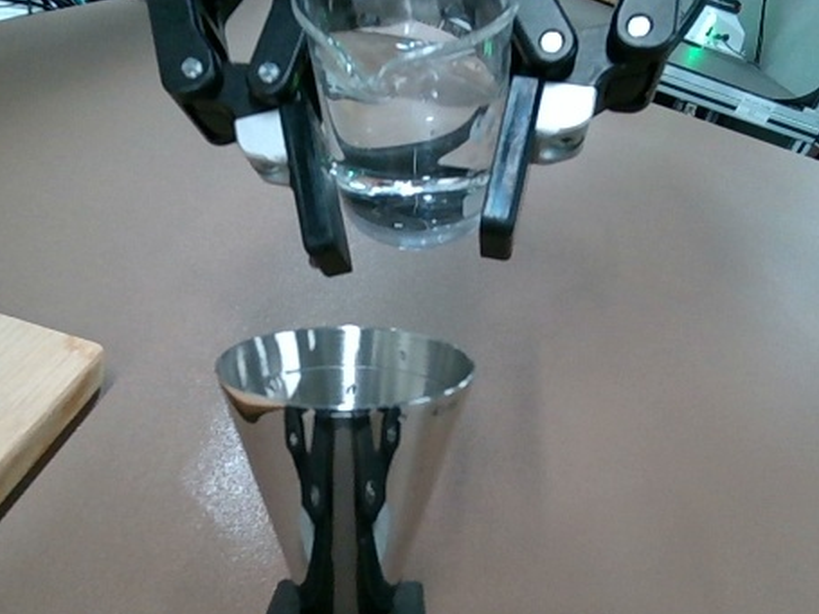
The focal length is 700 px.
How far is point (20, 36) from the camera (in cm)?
57.0
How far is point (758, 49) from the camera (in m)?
2.193
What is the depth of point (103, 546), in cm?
21.7
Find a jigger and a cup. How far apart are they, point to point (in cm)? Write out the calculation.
Jigger: pixel (344, 413), depth ~ 11.1 cm
Cup: pixel (405, 8), depth ~ 16.4 cm
Gap across the image ~ 9.2 cm
Depth gap = 16.4 - 11.1 = 5.3 cm
Total distance = sqrt(gap across the image**2 + depth gap**2) = sqrt(9.2**2 + 5.3**2) = 10.6 cm
